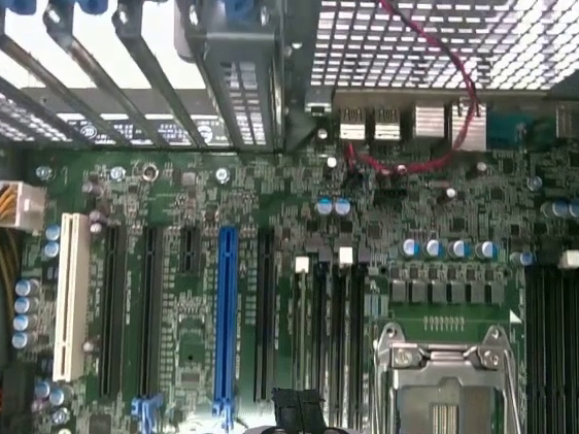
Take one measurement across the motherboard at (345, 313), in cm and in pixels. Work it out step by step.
Real size ≈ 27.0 cm
Edge pixels: (19, 323), (526, 308)
Apparent size = √((526 - 19)² + (323 - 308)²) = 507 px
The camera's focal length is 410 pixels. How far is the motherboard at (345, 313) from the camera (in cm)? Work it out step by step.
Depth = focal length × real size / apparent size = 410 × 27.0 / 507 = 21.8 cm
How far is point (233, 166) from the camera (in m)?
0.224
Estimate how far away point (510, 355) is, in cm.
21.2
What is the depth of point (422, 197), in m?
0.221
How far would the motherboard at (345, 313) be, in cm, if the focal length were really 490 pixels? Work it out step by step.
Depth = focal length × real size / apparent size = 490 × 27.0 / 507 = 26.1 cm
